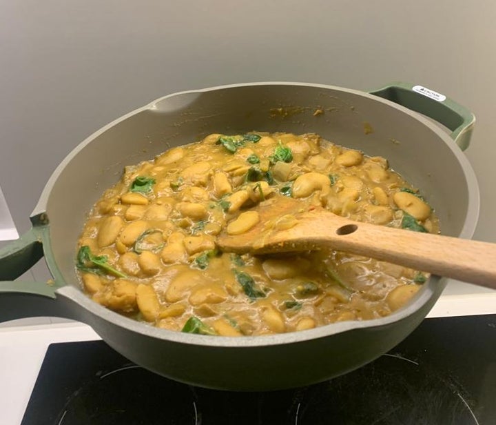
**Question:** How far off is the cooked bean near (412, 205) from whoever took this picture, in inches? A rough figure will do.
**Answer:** 21 inches

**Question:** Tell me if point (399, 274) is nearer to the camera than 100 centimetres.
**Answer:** yes

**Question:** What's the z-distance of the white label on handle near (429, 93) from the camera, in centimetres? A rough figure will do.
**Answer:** 55 centimetres

